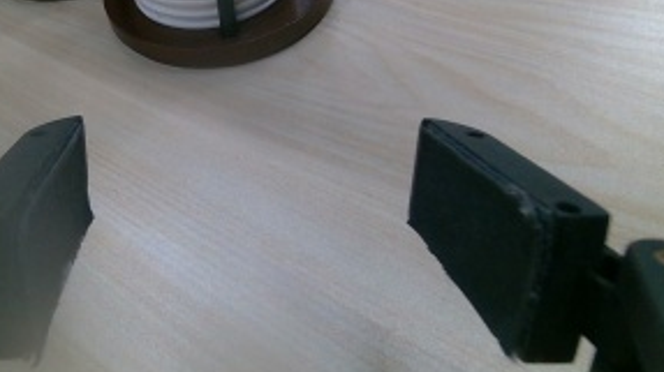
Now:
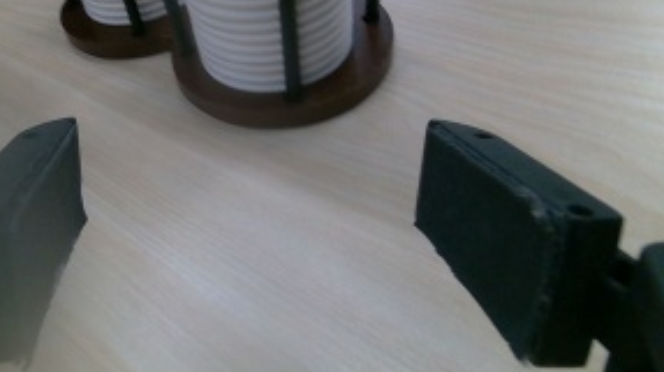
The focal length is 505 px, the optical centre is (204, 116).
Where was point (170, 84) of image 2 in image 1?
[102, 24]
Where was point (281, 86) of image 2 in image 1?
[214, 21]
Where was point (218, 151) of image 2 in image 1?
[151, 92]
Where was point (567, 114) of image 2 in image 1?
[507, 46]
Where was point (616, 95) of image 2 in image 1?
[556, 27]
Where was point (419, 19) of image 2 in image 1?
out of view
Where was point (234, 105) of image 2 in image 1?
[167, 43]
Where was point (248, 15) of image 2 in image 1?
out of view
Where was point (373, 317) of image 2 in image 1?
[303, 255]
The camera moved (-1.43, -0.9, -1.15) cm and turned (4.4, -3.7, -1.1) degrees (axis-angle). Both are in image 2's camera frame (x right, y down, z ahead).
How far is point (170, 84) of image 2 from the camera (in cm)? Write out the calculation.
Same point in image 1: (102, 24)
Lens distortion: small
Without the rotation = (102, 24) rotated by (-4.4, 3.7, 1.1) degrees = (138, 63)
Parallax in x = 138 - 170 = -32 px
Pixels from centre = 138 - 204 = -66 px
Depth = (focal length × move right - pixels from centre × move ahead) / parallax = (505 × (-1.43) - (-66) × (-1.15)) / (-32) = (-722.15 - 75.9) / (-32) = -798.05 / (-32) = 24.9 cm
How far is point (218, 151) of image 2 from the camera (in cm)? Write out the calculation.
Same point in image 1: (151, 92)
Lens distortion: small
Without the rotation = (151, 92) rotated by (-4.4, 3.7, 1.1) degrees = (184, 130)
Parallax in x = 184 - 218 = -34 px
Pixels from centre = 184 - 204 = -20 px
Depth = (focal length × move right - pixels from centre × move ahead) / parallax = (505 × (-1.43) - (-20) × (-1.15)) / (-34) = (-722.15 - 23) / (-34) = -745.15 / (-34) = 21.9 cm
